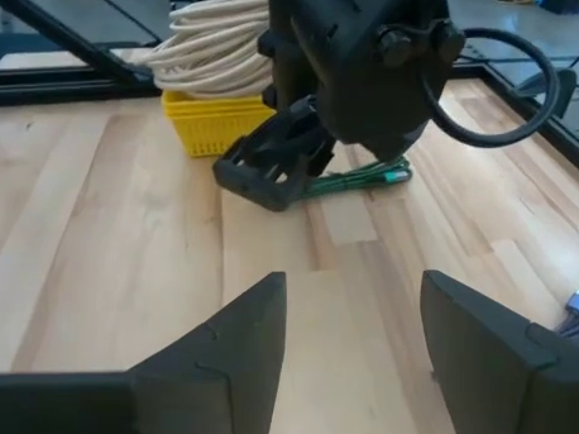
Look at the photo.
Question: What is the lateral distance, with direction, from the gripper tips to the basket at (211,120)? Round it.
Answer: 0.12 m left

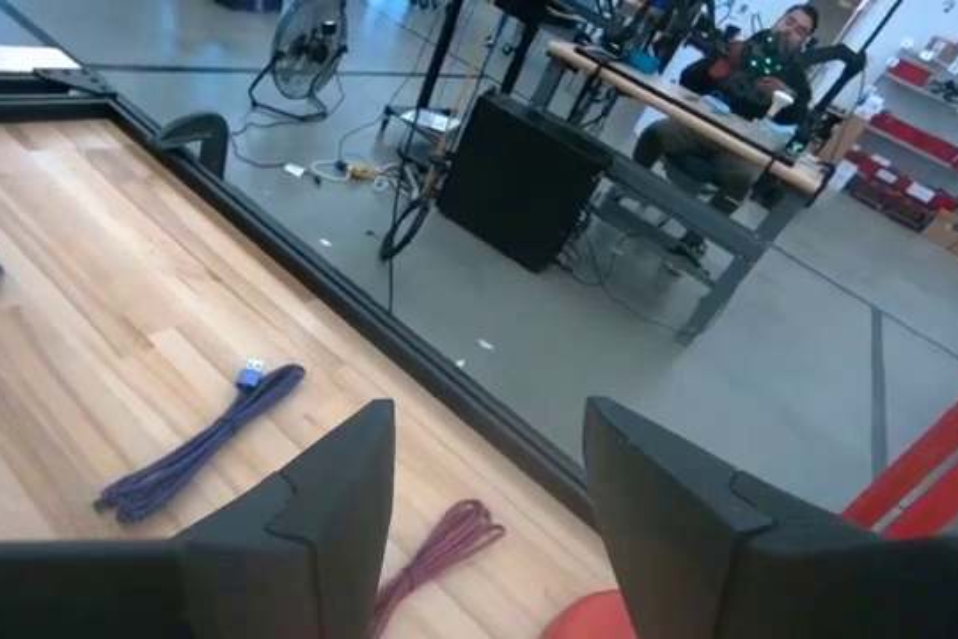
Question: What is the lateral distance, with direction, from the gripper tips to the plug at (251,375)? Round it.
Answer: 0.15 m left

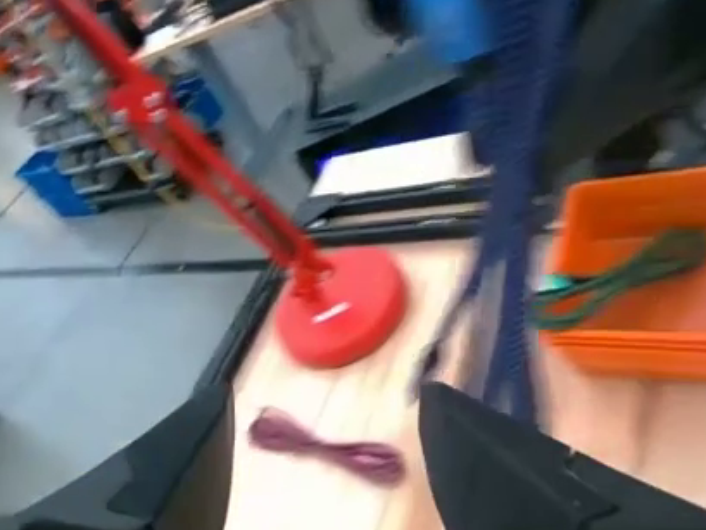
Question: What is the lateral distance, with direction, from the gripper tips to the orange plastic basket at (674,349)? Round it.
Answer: 0.23 m right

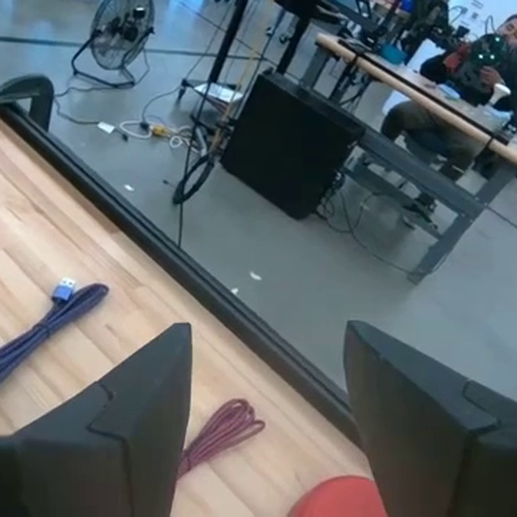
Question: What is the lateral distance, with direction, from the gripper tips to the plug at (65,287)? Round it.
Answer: 0.16 m left

